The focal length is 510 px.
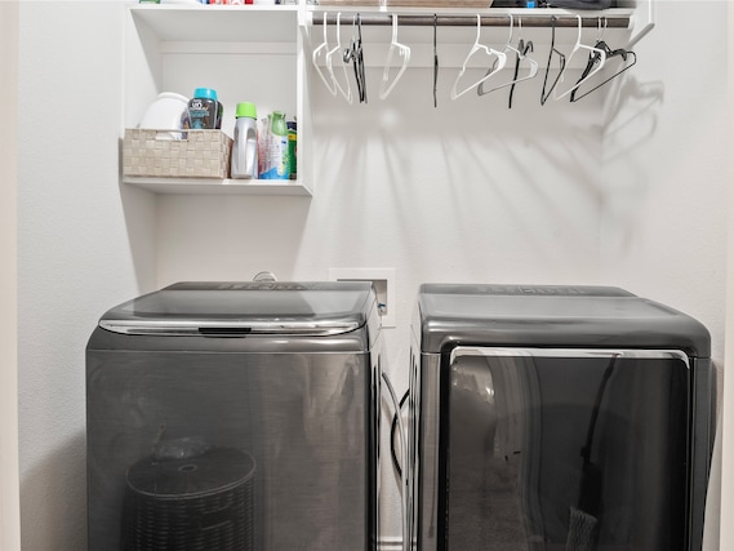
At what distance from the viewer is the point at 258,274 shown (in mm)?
1574

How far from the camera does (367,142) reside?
1.56 meters

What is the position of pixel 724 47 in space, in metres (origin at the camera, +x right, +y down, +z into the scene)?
(0.67, -0.43, 0.93)

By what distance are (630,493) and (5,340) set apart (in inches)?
38.3

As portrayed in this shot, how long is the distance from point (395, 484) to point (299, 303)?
847mm

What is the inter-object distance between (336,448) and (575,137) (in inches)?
46.7

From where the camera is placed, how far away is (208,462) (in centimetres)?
93

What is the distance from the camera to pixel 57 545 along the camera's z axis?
110 centimetres

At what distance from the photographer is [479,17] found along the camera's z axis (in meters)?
1.27

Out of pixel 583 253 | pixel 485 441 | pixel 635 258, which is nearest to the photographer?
pixel 485 441

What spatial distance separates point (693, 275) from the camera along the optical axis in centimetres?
103

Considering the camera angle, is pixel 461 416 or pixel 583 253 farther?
pixel 583 253

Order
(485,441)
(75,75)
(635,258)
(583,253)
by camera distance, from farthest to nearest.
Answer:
(583,253) > (635,258) > (75,75) > (485,441)

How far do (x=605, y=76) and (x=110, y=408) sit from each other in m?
1.54

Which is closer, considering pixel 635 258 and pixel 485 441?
pixel 485 441

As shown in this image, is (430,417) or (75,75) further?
(75,75)

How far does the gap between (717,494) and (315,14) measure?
1.38m

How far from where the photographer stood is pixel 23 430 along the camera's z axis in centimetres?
97

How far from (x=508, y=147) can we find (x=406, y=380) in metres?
0.78

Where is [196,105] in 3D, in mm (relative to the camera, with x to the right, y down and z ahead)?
(-437, -438, 1318)

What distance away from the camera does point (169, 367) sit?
935 mm

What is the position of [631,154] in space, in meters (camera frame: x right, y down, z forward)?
(0.70, -0.32, 1.32)

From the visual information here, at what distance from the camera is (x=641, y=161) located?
1.27 m
